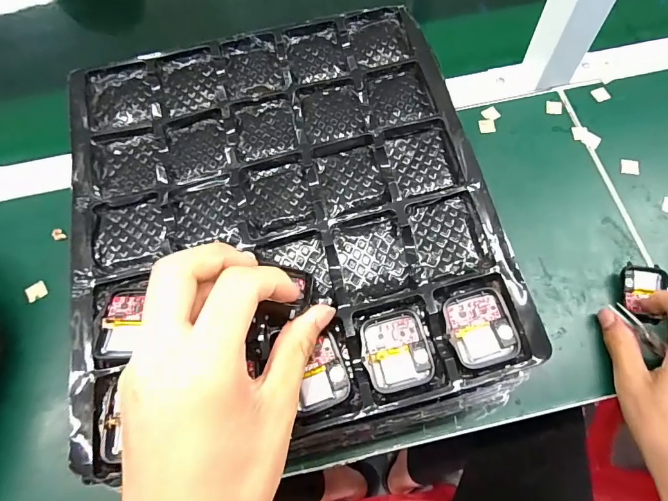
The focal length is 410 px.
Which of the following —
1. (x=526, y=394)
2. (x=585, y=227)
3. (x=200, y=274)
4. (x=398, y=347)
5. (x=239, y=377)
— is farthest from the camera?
(x=585, y=227)

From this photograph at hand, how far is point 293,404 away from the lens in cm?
20.9

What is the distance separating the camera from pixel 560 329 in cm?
34.1

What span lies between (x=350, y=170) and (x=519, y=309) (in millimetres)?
139

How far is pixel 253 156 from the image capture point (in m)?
0.29

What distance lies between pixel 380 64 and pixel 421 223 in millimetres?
136

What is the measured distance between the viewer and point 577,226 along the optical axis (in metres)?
0.37

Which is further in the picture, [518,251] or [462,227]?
[518,251]

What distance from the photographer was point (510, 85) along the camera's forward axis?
42.7 centimetres

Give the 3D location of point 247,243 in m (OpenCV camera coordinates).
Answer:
(-0.054, -0.005, 0.269)

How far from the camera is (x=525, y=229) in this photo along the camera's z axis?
0.37m

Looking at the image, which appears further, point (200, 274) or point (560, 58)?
point (560, 58)

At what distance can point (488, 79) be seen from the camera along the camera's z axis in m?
0.43

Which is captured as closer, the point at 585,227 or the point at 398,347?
the point at 398,347

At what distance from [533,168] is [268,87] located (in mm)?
266

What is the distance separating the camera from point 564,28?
1.152ft

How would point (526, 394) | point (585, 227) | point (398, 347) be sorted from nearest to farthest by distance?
point (398, 347) → point (526, 394) → point (585, 227)

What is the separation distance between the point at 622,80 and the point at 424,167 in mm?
314

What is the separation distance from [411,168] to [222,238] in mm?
135

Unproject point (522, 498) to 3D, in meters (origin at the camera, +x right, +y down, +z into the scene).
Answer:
(0.207, 0.270, 0.453)

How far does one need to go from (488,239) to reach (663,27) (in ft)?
1.41

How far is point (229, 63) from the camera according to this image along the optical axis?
32.4 centimetres

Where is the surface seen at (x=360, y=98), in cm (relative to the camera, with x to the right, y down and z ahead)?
(2.0, -11.4, 30.2)
